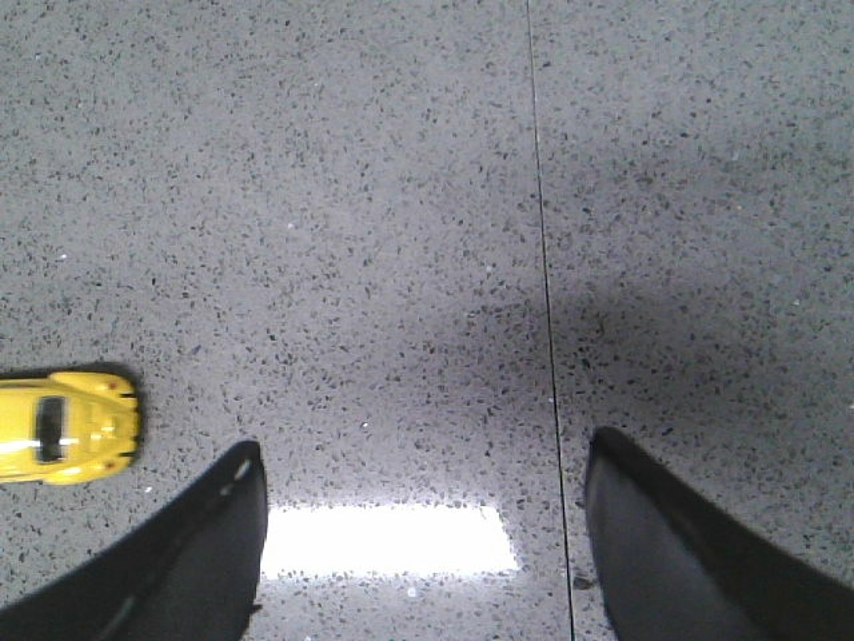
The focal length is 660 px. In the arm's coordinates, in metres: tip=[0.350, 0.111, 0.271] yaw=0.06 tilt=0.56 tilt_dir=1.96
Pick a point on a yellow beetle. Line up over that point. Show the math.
Yellow beetle: at (70, 423)
Spot straight below the gripper: (514, 445)
Gap right in the image ≈ -0.178 m
Gap up in the image ≈ 0.014 m
Image right, in the arm's axes = (cos(yaw), sin(yaw)) = (cos(0.06), sin(0.06)) = (0.998, 0.060)
Image up, in the arm's axes = (-sin(yaw), cos(yaw)) = (-0.060, 0.998)
Move = gap right × image right + gap up × image up = -0.178 × (0.998, 0.060) + 0.014 × (-0.060, 0.998) = (-0.178, 0.003) m
New position = tip + move = (0.350, 0.111) + (-0.178, 0.003) = (0.172, 0.114) m
Length of the move = √((-0.178)² + 0.003²) = 0.178 m
Already lined up (within 0.02 m)? 0.178 ≥ 0.02, so no
